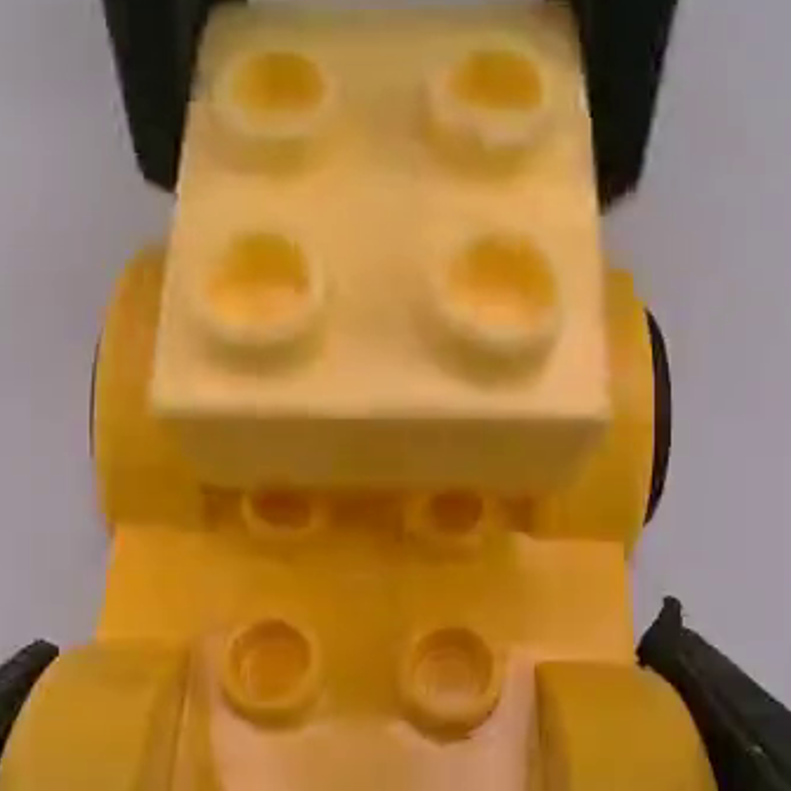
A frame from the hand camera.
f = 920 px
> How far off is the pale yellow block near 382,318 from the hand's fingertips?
The fingertips are 4.8 cm from the pale yellow block near 382,318.
